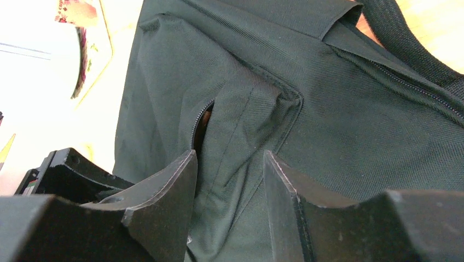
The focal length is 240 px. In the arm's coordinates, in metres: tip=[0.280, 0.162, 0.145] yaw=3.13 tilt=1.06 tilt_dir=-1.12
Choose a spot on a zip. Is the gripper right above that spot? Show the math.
Zip: pixel (196, 121)
Where the gripper would land: (289, 149)
Offset right in the picture ≈ -0.057 m
Offset up in the picture ≈ 0.026 m
Picture right, in the arm's axes = (cos(yaw), sin(yaw)) = (cos(3.13), sin(3.13)) = (-1.000, 0.012)
Picture up, in the arm's axes = (-sin(yaw), cos(yaw)) = (-0.012, -1.000)
Move = offset right · picture right + offset up · picture up = -0.057 · (-1.000, 0.012) + 0.026 · (-0.012, -1.000) = (0.057, -0.027) m
New position = tip + move = (0.280, 0.162) + (0.057, -0.027) = (0.337, 0.135) m
Length of the move = √(0.057² + (-0.027)²) = 0.063 m
Lined up (within 0.02 m)? 0.063 ≥ 0.02, so no
